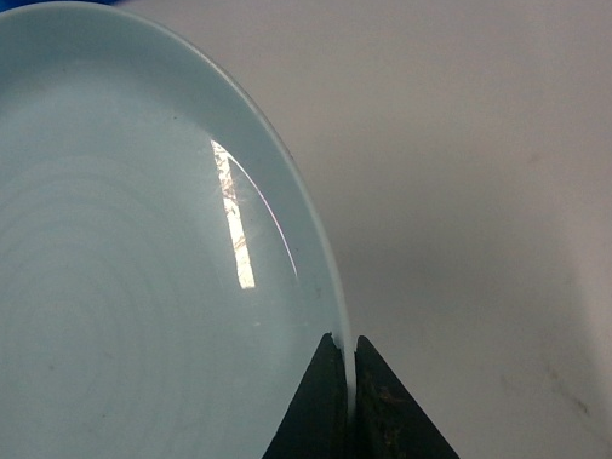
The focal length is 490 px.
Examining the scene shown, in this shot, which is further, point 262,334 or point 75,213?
point 75,213

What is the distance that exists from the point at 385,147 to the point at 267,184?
0.145 meters

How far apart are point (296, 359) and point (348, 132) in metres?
0.171

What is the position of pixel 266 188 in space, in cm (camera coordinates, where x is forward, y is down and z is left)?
(11.3, -0.9, 0.9)

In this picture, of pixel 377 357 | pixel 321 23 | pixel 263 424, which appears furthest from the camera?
pixel 321 23

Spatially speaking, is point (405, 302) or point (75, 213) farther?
point (405, 302)

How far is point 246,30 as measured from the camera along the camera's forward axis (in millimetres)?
316

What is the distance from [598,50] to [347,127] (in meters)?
0.119

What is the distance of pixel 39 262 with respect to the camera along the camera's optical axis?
137mm

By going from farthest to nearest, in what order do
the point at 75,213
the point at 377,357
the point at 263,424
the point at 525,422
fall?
1. the point at 525,422
2. the point at 75,213
3. the point at 263,424
4. the point at 377,357

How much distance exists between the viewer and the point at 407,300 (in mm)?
210

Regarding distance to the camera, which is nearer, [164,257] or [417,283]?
[164,257]

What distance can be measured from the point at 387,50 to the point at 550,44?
0.264ft

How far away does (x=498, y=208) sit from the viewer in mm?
211

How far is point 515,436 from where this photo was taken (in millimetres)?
178

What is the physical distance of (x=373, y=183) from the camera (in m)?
0.239

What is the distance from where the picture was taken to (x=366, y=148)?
248 mm

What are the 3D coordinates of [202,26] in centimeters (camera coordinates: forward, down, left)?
(33.4, -14.0, 7.1)

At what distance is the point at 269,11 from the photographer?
314 millimetres

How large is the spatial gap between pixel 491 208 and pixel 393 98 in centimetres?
8.1

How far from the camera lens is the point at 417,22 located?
26.6 centimetres

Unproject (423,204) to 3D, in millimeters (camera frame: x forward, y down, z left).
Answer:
(224, -12, -54)

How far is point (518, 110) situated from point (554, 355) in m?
0.111
